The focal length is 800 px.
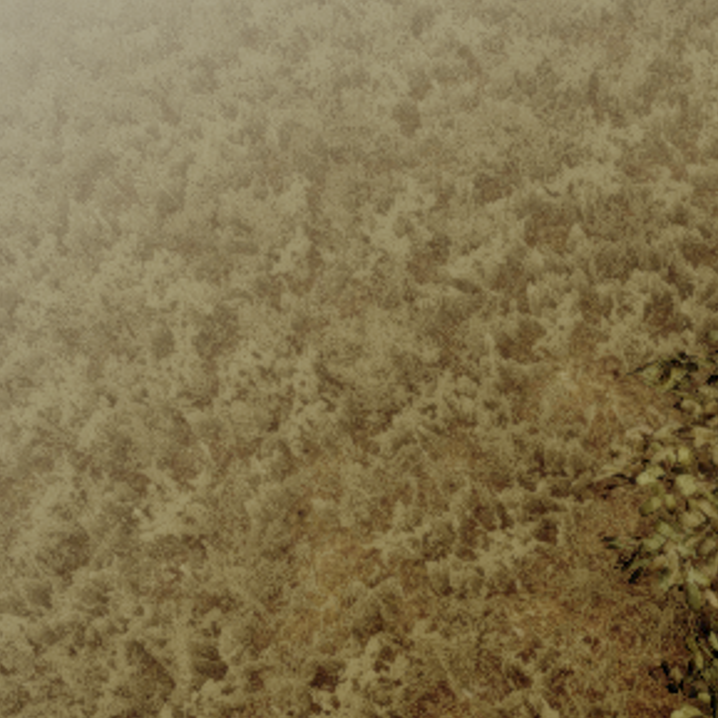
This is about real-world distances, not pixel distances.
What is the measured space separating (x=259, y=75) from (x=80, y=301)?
3.55m

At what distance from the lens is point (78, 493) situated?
630 cm

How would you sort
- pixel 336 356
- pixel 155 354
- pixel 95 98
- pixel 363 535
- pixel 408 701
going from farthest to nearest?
pixel 95 98 → pixel 155 354 → pixel 336 356 → pixel 363 535 → pixel 408 701

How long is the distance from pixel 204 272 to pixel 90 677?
3.42 m

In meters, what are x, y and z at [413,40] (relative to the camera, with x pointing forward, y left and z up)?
(7.97, -0.58, 3.39)

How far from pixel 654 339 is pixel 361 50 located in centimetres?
520

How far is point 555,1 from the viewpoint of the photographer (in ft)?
24.9

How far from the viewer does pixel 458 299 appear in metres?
6.34

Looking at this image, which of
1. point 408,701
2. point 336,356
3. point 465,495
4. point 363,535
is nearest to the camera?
point 408,701

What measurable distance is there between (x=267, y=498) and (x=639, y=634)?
8.34 feet

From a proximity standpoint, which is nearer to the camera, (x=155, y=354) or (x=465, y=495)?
(x=465, y=495)

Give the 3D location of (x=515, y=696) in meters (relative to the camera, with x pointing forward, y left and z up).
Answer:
(4.79, -0.83, -1.76)

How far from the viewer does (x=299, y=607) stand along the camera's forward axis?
5.79 metres

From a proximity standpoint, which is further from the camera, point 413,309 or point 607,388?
point 413,309

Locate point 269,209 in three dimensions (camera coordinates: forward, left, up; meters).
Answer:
(7.55, 0.88, 1.48)

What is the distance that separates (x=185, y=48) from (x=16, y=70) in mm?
2703

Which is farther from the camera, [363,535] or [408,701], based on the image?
[363,535]

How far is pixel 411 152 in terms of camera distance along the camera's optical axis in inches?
297

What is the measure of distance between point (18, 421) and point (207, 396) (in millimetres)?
1604

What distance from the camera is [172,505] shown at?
5.78 meters

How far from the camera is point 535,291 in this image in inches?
238

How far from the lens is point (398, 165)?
25.0 ft

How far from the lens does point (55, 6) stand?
37.7 feet
